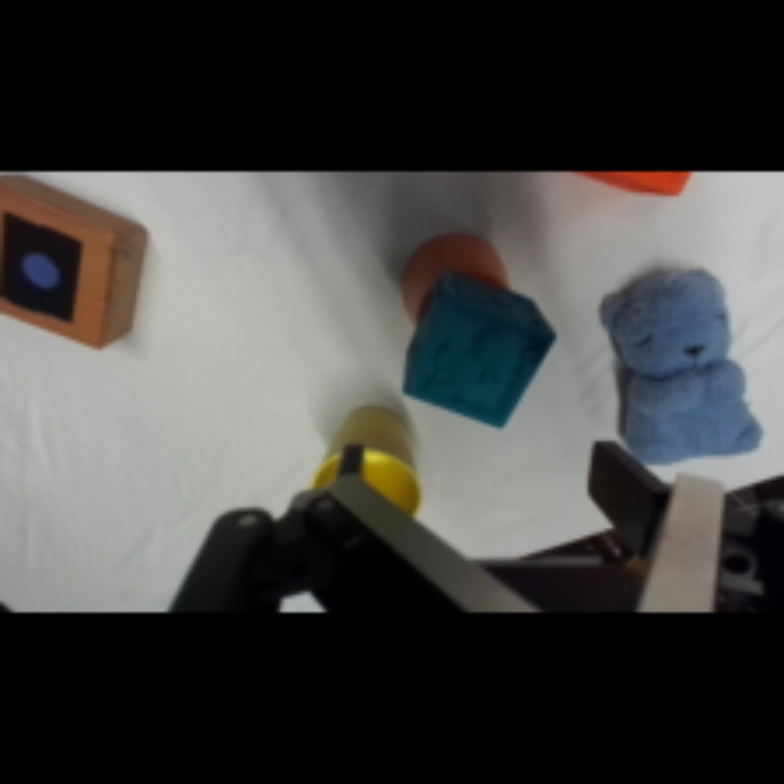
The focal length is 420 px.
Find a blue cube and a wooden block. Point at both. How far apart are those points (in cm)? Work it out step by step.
Blue cube: pixel (477, 348), depth ~ 19.0 cm
Wooden block: pixel (68, 267), depth ~ 27.8 cm
Difference across the image ~ 25.9 cm
Depth difference = 27.8 - 19.0 = 8.8 cm
Total distance = sqrt(difference across the image**2 + depth difference**2) = sqrt(25.9**2 + 8.8**2) = 27.4 cm
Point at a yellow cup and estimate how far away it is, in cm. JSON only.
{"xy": [362, 425], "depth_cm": 32.3}
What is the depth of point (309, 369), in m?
0.34
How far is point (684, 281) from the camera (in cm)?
27.7
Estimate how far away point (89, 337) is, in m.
0.30
